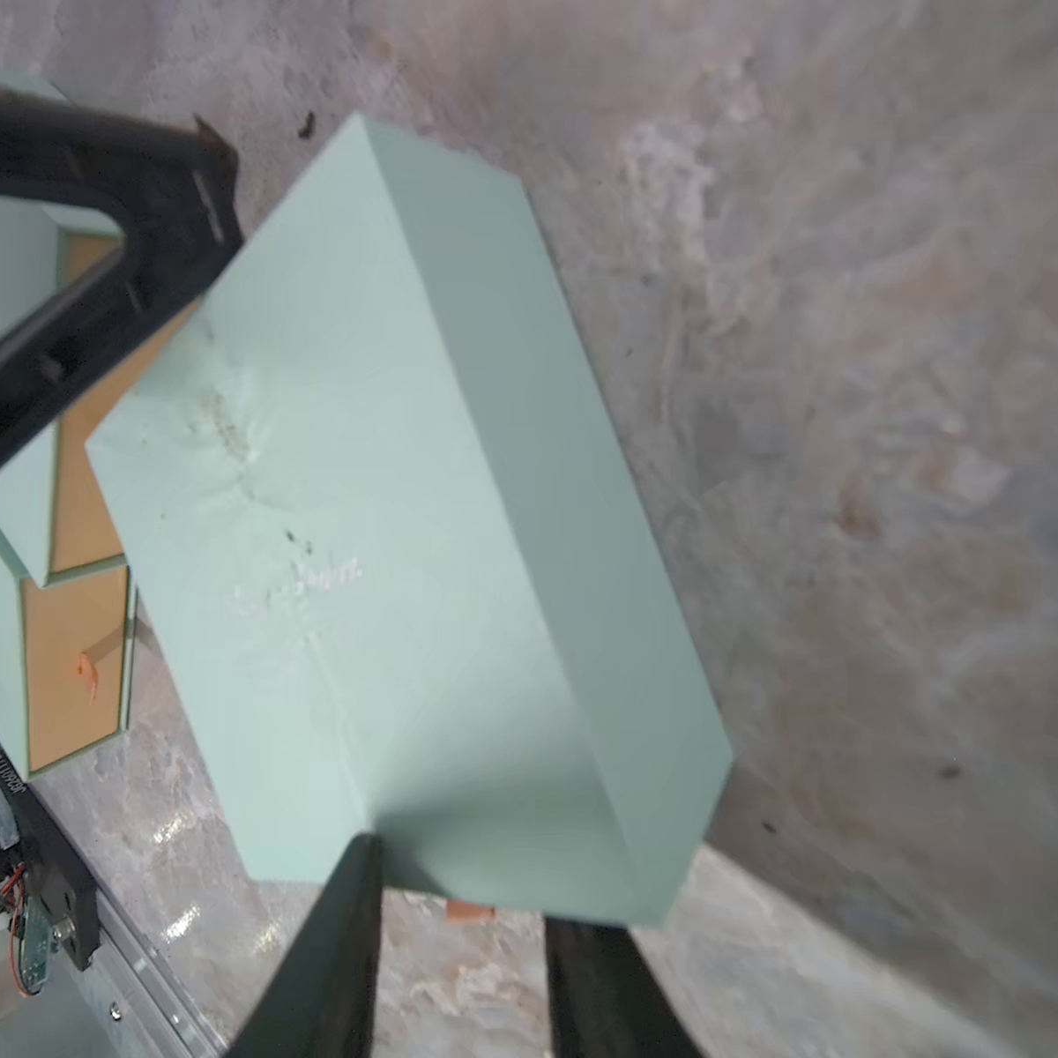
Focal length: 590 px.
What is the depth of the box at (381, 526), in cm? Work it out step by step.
Physical size: about 9.0 cm
Edges: (267, 220), (524, 908)
Size in pixels = sqrt((524 - 267)^2 + (908 - 220)^2) = 734 px
Depth = focal length * physical size / size in pixels = 590 * 9.0 / 734 = 7.2 cm
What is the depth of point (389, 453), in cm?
7.4
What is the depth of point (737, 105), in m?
0.07
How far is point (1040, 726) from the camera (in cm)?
7.1
